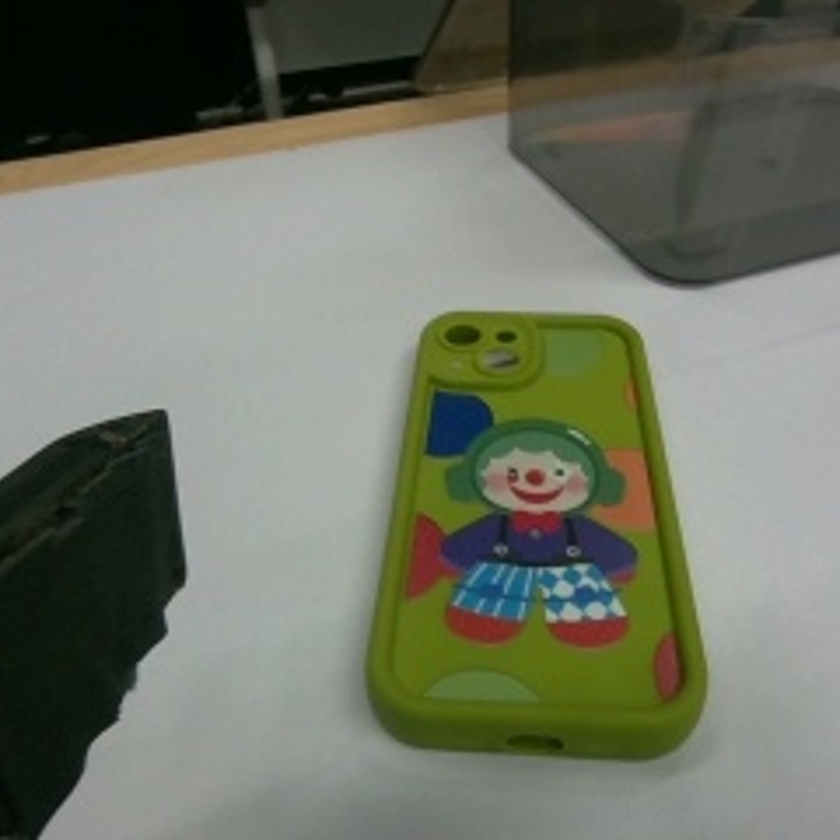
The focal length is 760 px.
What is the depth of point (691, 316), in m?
0.29
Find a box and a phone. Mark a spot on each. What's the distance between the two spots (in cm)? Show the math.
Box: pixel (761, 134), depth ≈ 26.4 cm
Phone: pixel (533, 649), depth ≈ 17.2 cm
Difference in the image plane ≈ 17.5 cm
Depth difference = 26.4 − 17.2 = 9.2 cm
Distance = √(difference in the image plane² + depth difference²) = √(17.5² + 9.2²) = 19.8 cm
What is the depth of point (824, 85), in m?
0.26
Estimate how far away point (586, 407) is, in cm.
23.4
